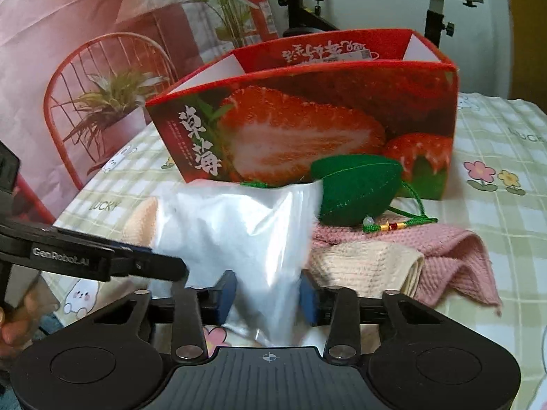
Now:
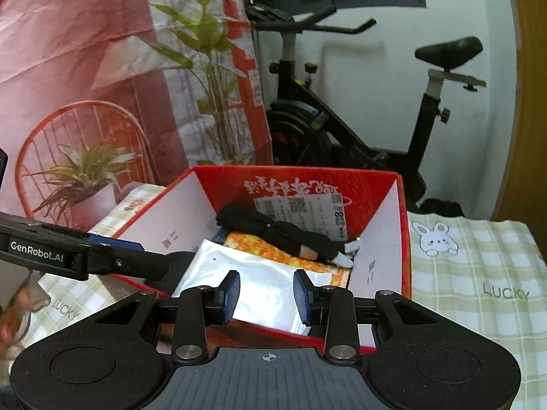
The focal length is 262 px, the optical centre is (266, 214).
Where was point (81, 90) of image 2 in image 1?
[105, 25]
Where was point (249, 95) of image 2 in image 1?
[262, 24]
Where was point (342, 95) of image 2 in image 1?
[351, 22]
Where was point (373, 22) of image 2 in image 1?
out of view
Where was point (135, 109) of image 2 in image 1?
[159, 38]
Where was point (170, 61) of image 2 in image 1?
out of view
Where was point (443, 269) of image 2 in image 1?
[469, 117]
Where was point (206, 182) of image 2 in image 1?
[245, 61]
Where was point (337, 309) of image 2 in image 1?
on the gripper
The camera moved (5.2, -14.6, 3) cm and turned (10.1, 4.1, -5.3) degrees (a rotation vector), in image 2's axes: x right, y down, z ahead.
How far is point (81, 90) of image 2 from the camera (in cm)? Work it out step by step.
Same point in image 1: (105, 25)
Lens distortion: too large to triangulate
Depth by eye ≈ 48.6 cm
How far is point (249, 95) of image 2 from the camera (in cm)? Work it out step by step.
Same point in image 1: (262, 24)
Lens distortion: too large to triangulate
Depth by eye ≈ 93.0 cm
